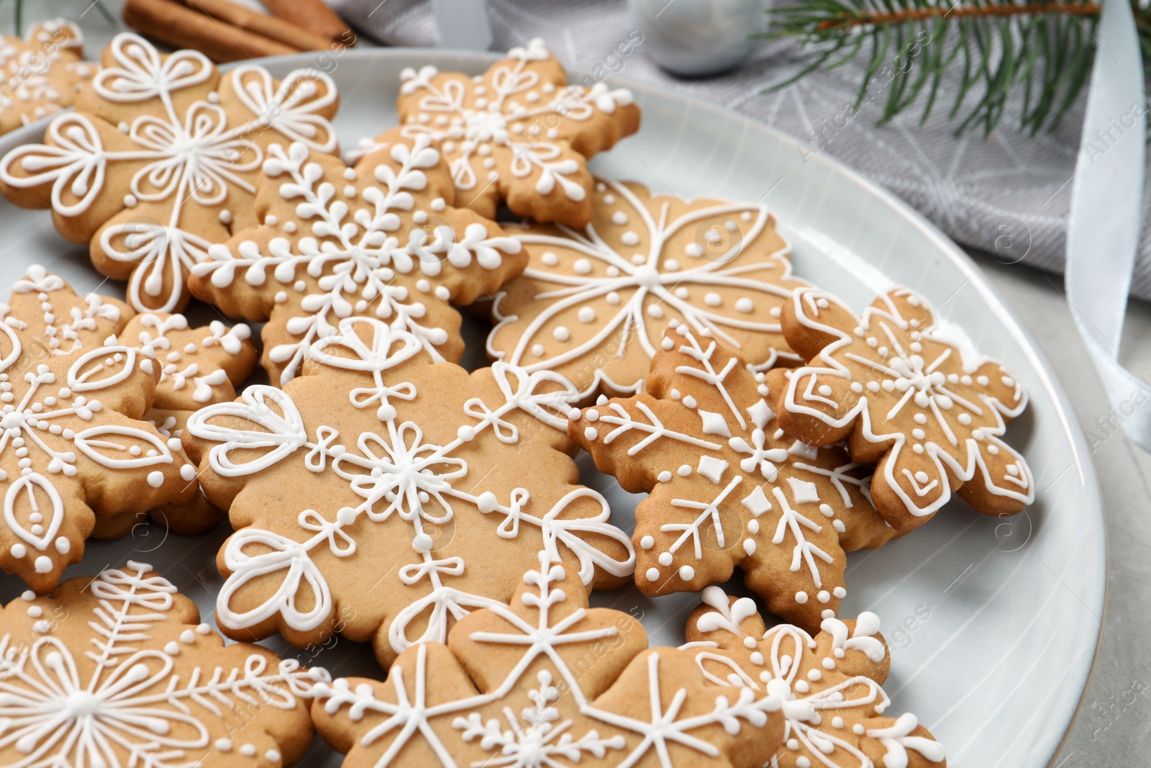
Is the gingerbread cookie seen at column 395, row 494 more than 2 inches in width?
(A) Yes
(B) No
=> (A)
